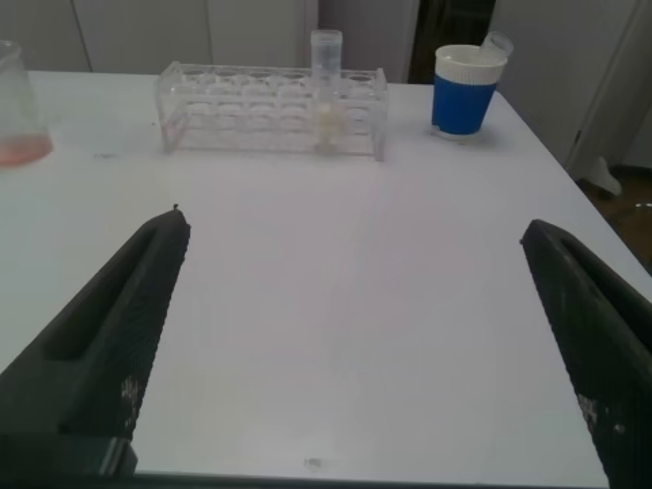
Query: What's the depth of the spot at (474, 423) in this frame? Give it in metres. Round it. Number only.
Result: 0.25
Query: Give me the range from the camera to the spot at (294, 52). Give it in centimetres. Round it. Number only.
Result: 109
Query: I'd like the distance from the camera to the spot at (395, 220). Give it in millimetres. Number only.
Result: 400
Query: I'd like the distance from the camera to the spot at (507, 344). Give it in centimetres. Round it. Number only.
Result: 30
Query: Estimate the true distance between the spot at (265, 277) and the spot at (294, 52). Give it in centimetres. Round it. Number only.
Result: 90
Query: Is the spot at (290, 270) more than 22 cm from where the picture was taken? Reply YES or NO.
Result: YES
